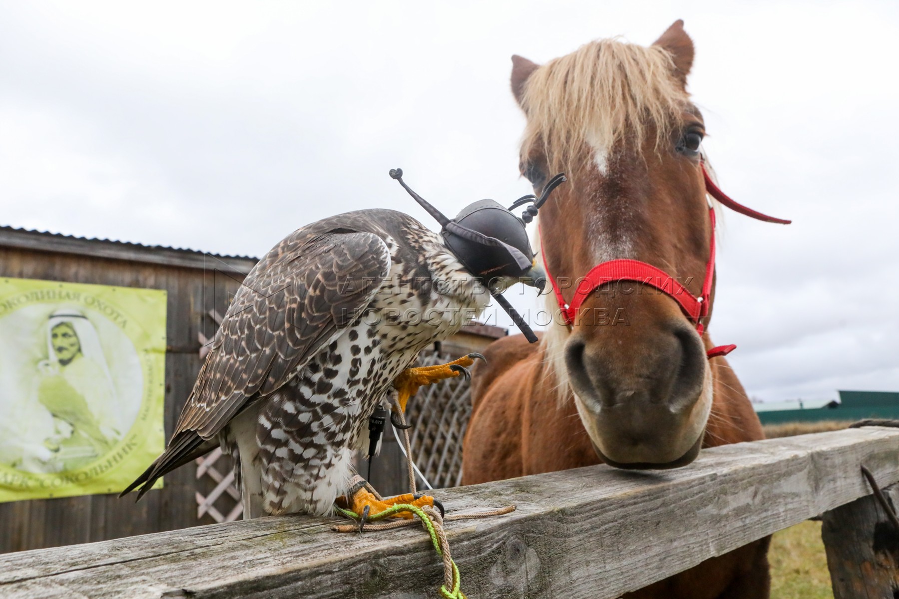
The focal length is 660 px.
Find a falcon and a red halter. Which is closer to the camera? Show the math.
Falcon: pixel (338, 345), depth ≈ 57.2 cm
Red halter: pixel (659, 276), depth ≈ 70.6 cm
Comparison: 57.2 < 70.6
Answer: falcon
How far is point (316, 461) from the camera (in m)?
0.56
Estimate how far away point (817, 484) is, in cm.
83.8
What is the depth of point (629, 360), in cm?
64.1
